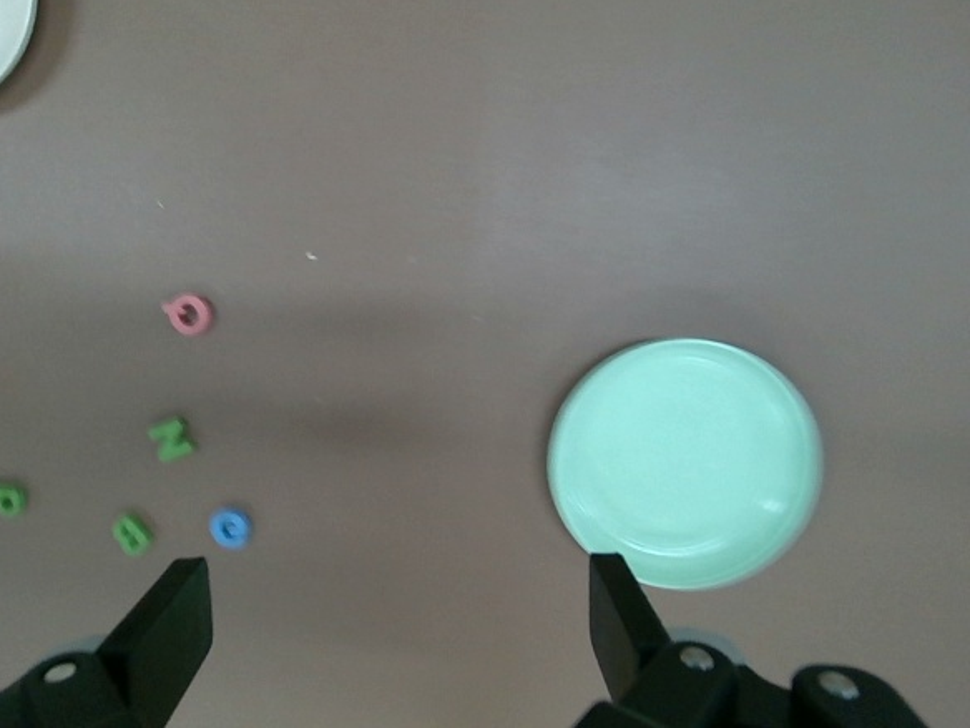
How far does the green plate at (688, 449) sit from the gripper fingertips (cm)? Reply in plain English.
Answer:
40.4 cm.
